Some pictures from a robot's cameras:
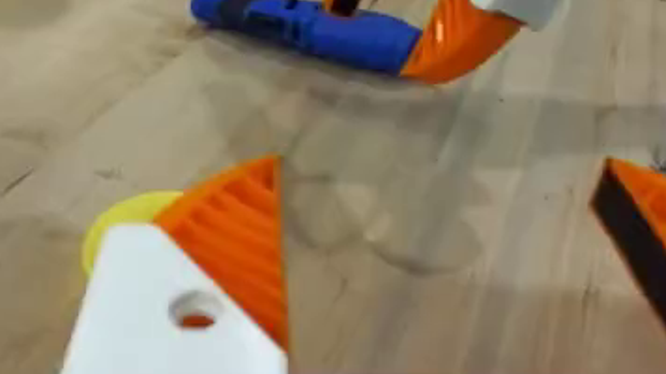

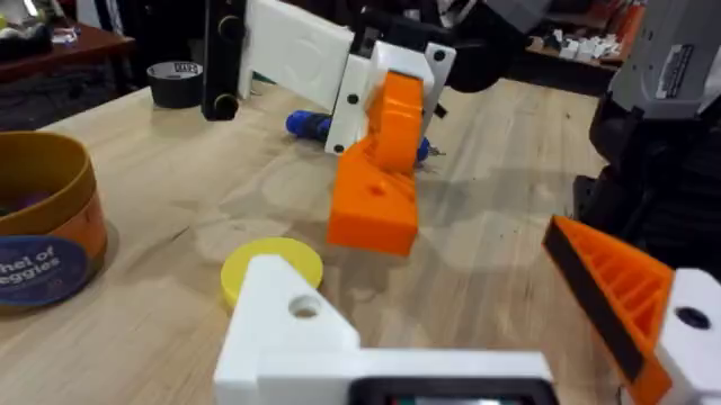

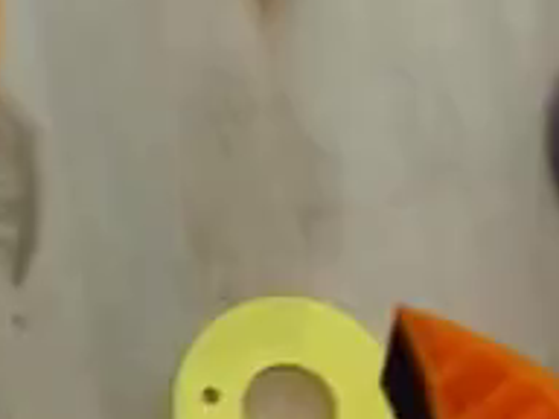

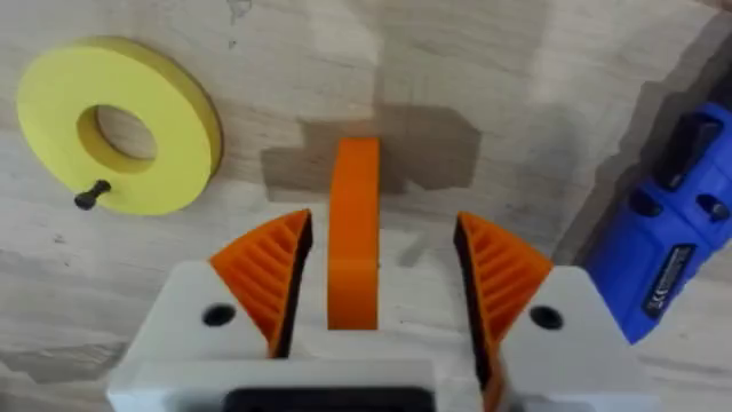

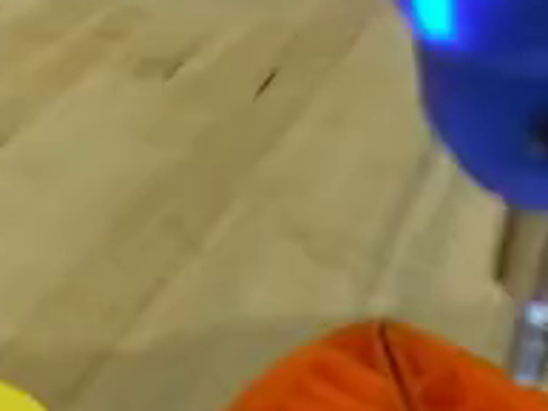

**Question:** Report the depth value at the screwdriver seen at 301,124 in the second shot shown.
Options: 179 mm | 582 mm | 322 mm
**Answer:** 582 mm

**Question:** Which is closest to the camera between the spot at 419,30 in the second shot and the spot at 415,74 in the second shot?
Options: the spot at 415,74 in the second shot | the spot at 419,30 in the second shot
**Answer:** the spot at 415,74 in the second shot

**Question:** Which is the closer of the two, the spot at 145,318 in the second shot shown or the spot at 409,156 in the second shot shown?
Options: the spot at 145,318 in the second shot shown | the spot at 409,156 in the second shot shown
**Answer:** the spot at 409,156 in the second shot shown

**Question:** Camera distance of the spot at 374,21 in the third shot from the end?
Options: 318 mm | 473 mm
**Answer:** 473 mm

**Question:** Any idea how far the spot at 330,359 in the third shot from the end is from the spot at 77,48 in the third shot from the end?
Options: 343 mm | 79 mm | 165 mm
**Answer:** 165 mm

